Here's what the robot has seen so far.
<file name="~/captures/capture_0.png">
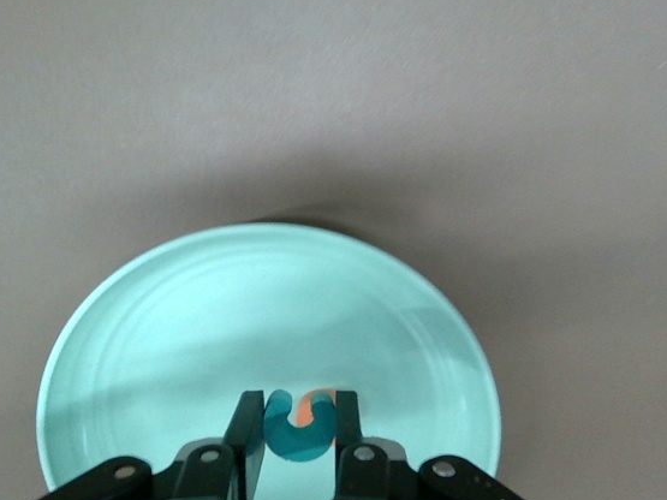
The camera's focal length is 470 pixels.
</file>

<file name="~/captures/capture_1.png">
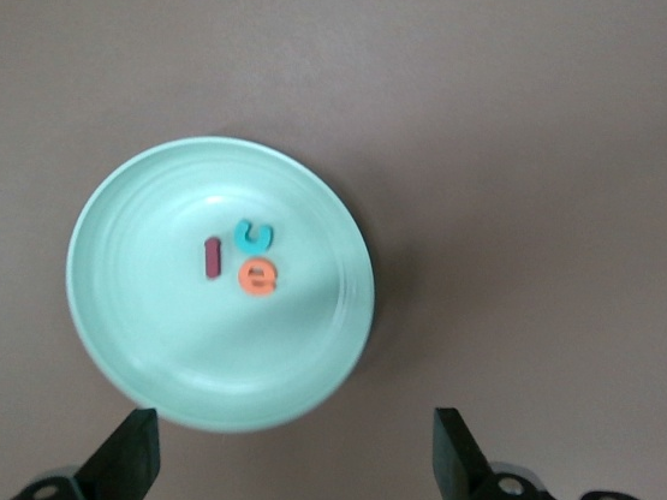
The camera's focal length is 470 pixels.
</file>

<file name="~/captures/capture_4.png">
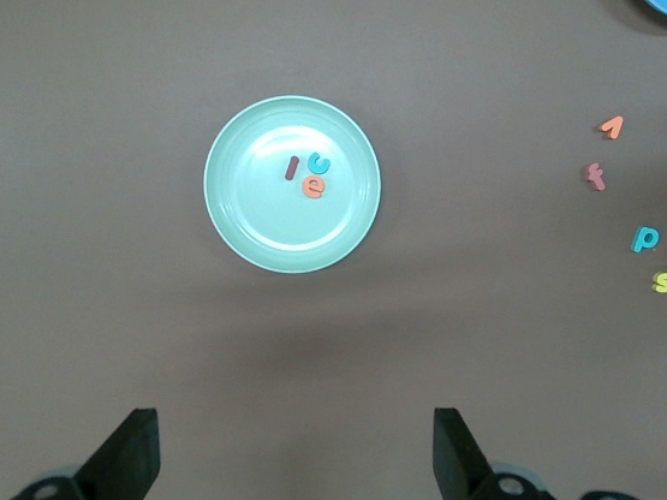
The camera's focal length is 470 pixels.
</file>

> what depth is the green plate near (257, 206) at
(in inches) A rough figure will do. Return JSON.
{"answer_in": 21}
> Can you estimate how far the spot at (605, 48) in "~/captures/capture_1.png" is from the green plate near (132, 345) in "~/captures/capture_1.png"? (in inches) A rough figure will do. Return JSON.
{"answer_in": 14}
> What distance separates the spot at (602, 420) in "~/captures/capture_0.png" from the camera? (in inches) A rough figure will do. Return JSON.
{"answer_in": 9}
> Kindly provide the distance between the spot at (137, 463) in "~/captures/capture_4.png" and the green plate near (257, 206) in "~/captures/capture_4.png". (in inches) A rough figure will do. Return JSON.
{"answer_in": 17}
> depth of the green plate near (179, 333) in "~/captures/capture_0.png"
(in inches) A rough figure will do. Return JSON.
{"answer_in": 8}
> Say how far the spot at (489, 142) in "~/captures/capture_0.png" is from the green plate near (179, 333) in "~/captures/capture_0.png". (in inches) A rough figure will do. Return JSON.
{"answer_in": 6}
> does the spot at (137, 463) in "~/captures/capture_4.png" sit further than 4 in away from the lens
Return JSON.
{"answer": true}
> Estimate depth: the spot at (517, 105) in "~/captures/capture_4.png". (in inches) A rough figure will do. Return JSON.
{"answer_in": 21}
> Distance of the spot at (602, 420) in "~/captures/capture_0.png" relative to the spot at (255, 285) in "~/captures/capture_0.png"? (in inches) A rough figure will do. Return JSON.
{"answer_in": 7}
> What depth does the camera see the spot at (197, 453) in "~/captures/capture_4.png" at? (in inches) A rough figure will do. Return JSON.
{"answer_in": 23}
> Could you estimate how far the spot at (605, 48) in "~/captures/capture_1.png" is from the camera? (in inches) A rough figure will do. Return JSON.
{"answer_in": 11}
